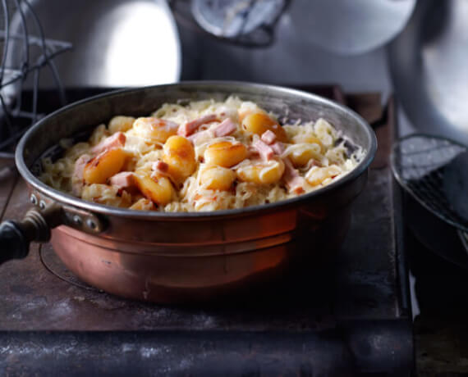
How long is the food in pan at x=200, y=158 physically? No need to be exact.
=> approximately 0.23 metres
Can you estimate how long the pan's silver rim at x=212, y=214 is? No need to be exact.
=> approximately 0.22 metres
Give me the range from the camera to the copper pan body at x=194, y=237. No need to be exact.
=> approximately 0.50 metres
